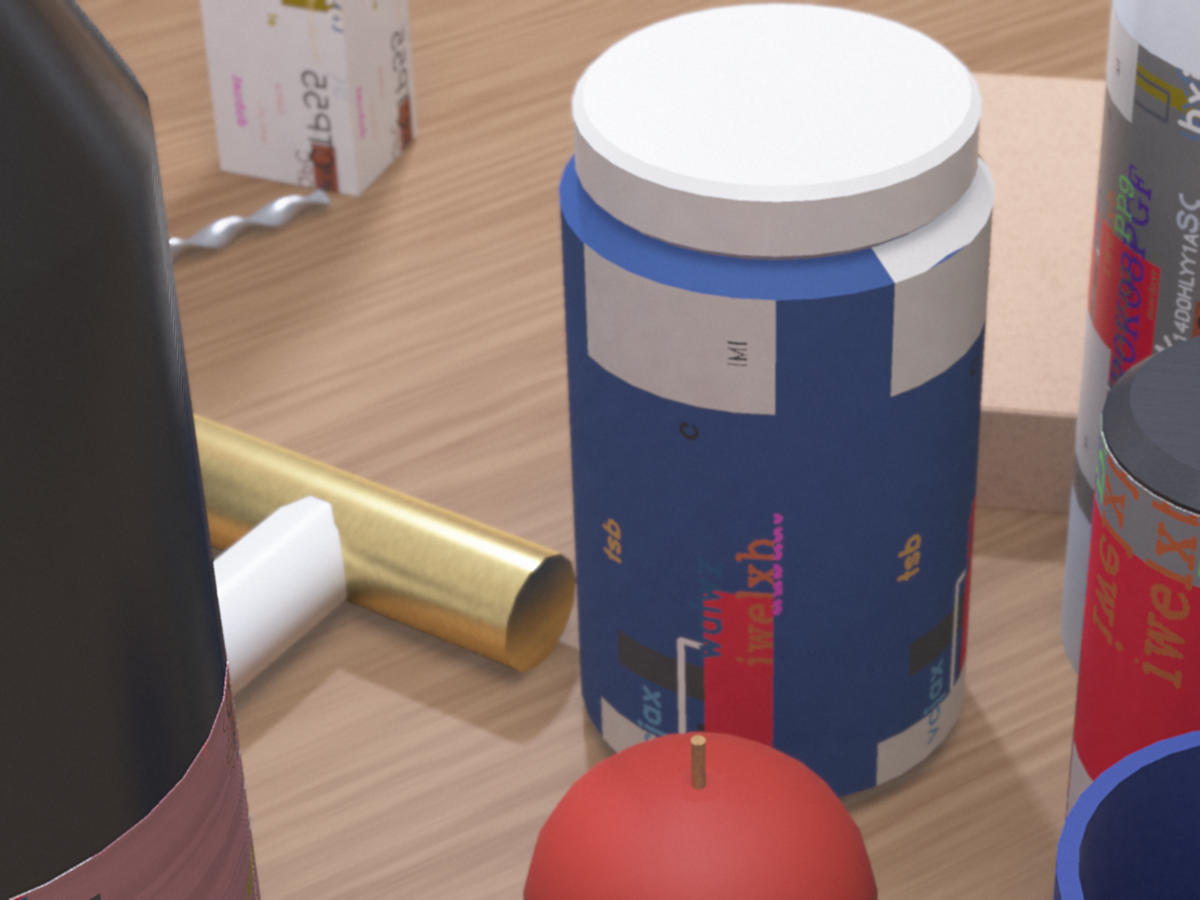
How far is the jar at column 776, row 384 located from the point at column 306, row 131, in mm?

302

delta depth the point at column 1074, row 294 vs the point at column 179, row 841, in mm?

322

Of the point at column 893, row 735 and the point at column 962, row 18, which sits deeper in the scene?

point at column 962, row 18

Of the jar at column 776, row 384 and the point at column 405, row 614, is the latter farther from the camera? Write 1 for yes and 0 for no.

1

